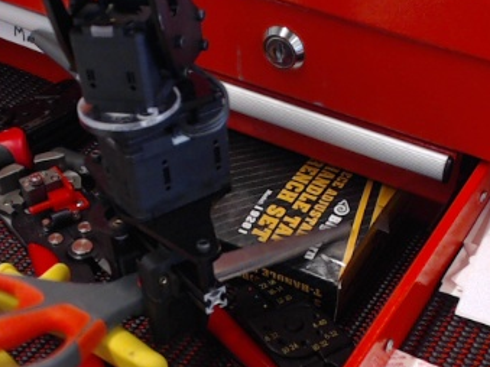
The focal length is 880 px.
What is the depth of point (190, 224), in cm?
34.6
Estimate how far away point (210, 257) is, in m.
0.329
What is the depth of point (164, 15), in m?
0.303
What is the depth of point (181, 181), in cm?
35.1
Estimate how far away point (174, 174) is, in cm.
34.7
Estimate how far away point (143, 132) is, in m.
0.323
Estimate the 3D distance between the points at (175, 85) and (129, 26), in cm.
4.2
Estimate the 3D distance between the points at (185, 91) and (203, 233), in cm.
5.6
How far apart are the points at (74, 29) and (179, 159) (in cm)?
6.4
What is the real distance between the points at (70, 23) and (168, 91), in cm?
4.5
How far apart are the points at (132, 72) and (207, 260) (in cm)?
7.3
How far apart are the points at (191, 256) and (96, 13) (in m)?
0.094
